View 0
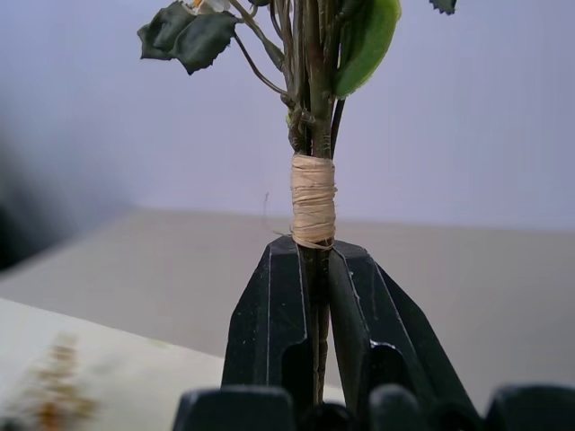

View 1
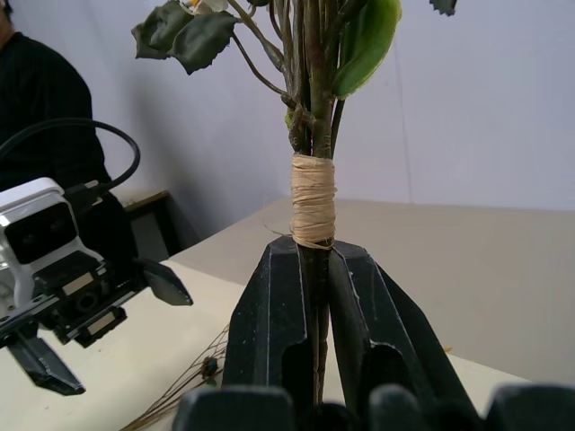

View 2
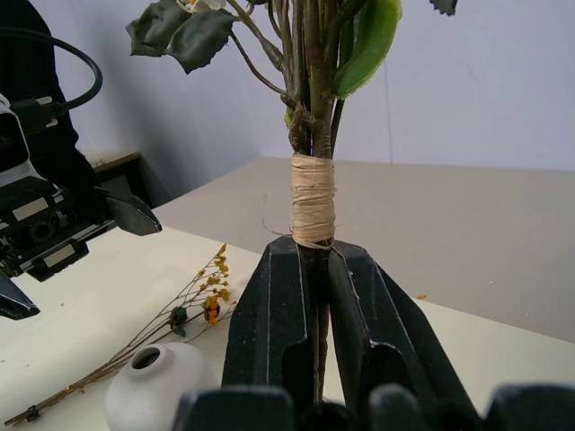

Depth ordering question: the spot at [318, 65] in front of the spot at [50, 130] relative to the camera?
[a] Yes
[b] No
a
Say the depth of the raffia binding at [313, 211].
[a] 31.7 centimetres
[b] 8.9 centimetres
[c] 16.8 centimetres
b
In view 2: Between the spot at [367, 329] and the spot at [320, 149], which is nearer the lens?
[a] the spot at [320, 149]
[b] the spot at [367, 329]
b
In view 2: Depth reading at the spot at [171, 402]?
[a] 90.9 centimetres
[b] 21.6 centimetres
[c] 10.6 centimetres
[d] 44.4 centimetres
b
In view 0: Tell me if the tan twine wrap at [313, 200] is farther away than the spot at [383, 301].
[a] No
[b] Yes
b
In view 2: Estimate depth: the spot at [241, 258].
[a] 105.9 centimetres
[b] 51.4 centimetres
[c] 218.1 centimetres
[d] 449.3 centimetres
b
